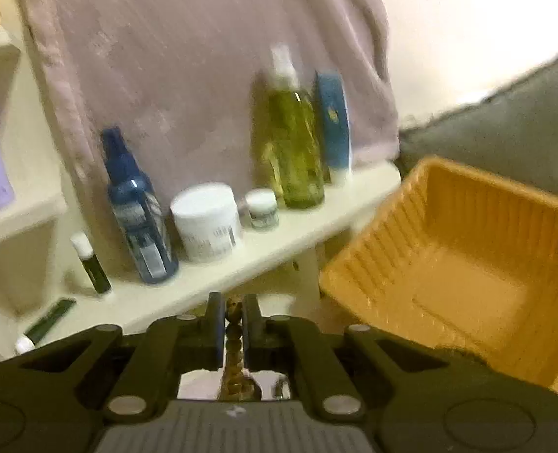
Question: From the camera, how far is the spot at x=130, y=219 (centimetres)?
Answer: 29.6 cm.

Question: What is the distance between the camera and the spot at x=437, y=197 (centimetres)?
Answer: 42.3 cm.

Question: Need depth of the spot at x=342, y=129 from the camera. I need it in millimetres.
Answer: 413 mm.

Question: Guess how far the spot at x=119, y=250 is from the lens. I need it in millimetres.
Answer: 345 mm.

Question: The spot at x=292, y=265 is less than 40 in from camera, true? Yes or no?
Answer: Yes.

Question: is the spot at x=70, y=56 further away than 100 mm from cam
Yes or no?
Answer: Yes.

